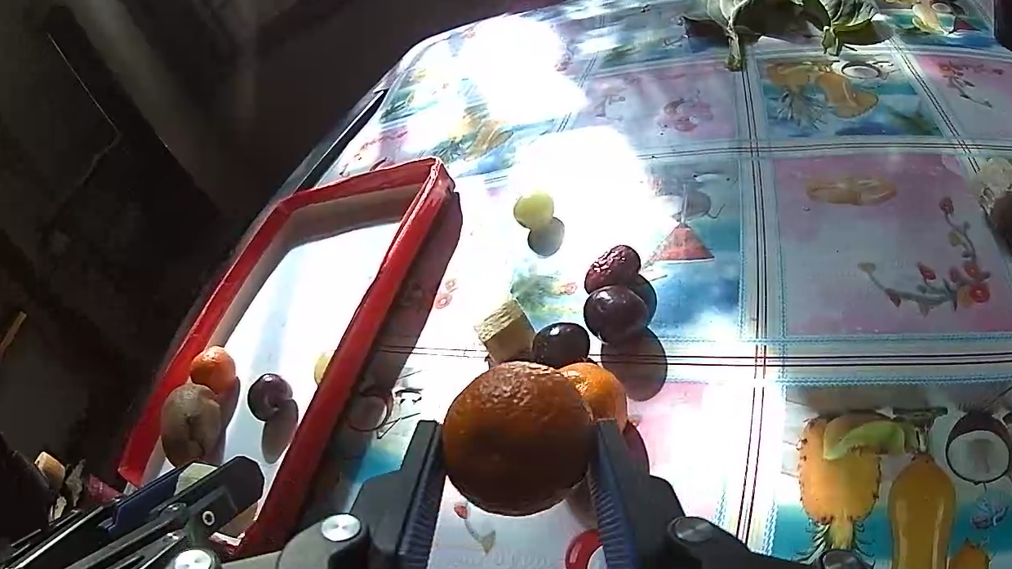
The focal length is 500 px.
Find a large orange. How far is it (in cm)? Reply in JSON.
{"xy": [517, 437], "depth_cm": 10.3}
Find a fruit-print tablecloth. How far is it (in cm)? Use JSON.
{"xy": [885, 294], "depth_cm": 17.8}
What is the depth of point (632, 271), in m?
0.233
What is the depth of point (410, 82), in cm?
60.3
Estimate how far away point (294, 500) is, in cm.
22.1
